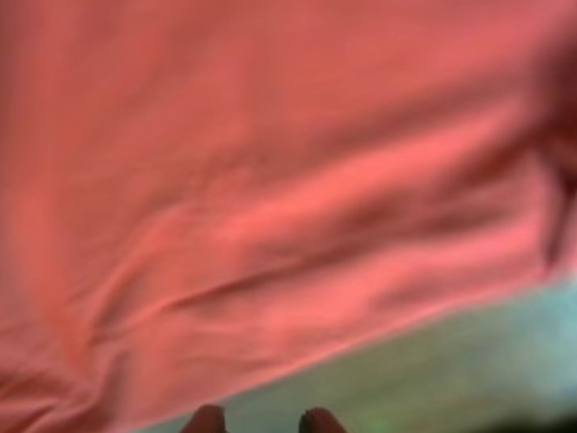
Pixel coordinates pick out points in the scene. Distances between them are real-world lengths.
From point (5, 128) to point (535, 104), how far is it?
0.642 ft

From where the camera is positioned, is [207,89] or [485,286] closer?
[207,89]

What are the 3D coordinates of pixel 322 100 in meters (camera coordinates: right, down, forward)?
(0.012, -0.041, 0.191)

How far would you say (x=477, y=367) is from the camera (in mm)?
246

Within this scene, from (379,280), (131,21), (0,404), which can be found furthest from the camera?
(0,404)

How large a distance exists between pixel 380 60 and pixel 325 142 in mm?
34

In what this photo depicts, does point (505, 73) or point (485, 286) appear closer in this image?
point (505, 73)

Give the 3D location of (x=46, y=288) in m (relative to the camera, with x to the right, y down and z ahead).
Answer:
(-0.109, 0.032, 0.228)

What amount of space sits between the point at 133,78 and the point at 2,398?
0.603ft

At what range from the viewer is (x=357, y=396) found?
25.5cm

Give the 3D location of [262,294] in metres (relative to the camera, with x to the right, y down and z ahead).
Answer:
(-0.011, 0.034, 0.226)

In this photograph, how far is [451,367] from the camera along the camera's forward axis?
24.6 centimetres

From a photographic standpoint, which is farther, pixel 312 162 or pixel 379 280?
pixel 379 280

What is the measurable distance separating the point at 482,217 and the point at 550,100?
0.048 meters

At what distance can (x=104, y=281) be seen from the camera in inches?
8.89

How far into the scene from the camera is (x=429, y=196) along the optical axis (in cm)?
20.6

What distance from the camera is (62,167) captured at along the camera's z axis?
20.3cm

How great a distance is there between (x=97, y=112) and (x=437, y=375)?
0.190 meters

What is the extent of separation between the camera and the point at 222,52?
0.184 metres

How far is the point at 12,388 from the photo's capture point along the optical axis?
25.5 centimetres

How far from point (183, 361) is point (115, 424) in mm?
60

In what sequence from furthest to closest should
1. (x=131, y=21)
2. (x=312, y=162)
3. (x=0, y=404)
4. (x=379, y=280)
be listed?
(x=0, y=404)
(x=379, y=280)
(x=312, y=162)
(x=131, y=21)

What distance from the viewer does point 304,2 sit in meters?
0.177
